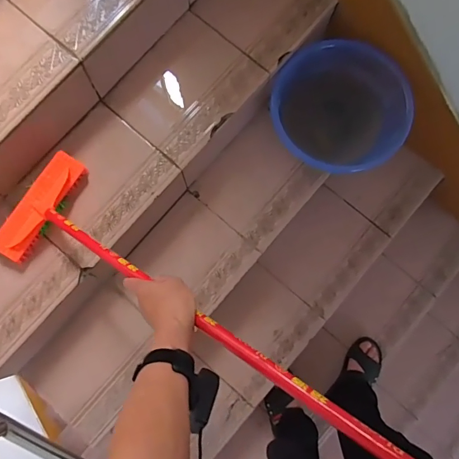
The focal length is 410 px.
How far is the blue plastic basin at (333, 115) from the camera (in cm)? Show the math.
Edge pixels: (269, 106), (415, 106)
Physical size ≈ 35.5 cm
Size in pixels = 415 − 269 = 146 px
Distance = focal length × physical size / size in pixels = 410 × 35.5 / 146 = 99.7 cm
